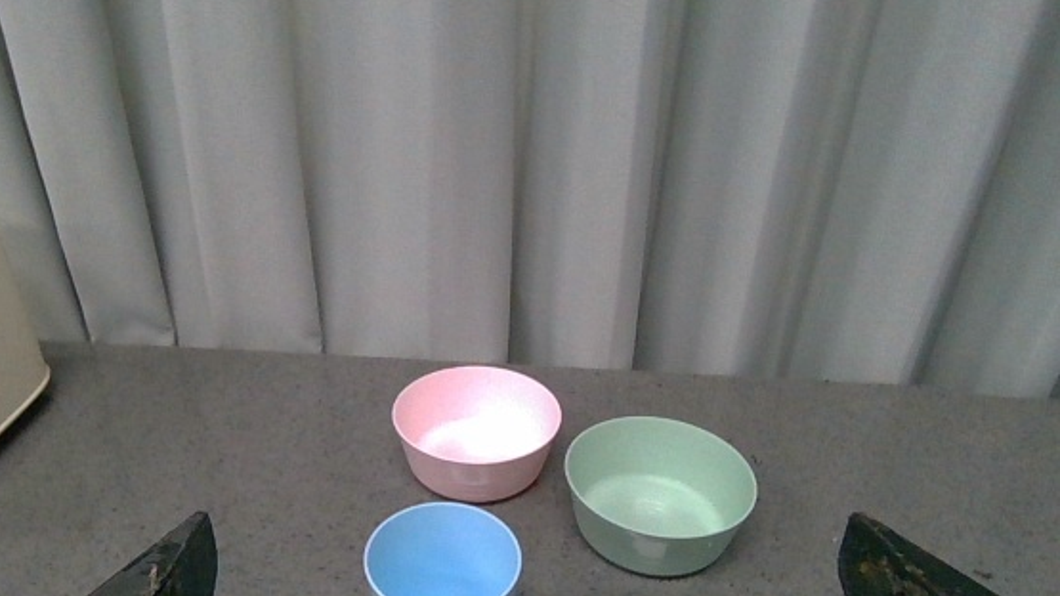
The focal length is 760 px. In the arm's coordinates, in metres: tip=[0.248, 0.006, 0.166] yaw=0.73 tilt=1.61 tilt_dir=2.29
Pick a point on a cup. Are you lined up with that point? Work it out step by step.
Cup: at (442, 562)
Where the gripper would land if it went straight down: below the picture
Error right in the picture ≈ -0.018 m
Error up in the picture ≈ 0.238 m
Picture right, in the arm's axes = (cos(yaw), sin(yaw)) = (cos(0.73), sin(0.73)) = (0.745, 0.667)
Picture up, in the arm's axes = (-sin(yaw), cos(yaw)) = (-0.667, 0.745)
Move = error right × picture right + error up × picture up = -0.018 × (0.745, 0.667) + 0.238 × (-0.667, 0.745) = (-0.172, 0.165) m
Goal = tip + move = (0.248, 0.006) + (-0.172, 0.165) = (0.076, 0.171) m
Length of the move = √((-0.172)² + 0.165²) = 0.238 m
Lined up (within 0.02 m)? 0.238 ≥ 0.02, so no
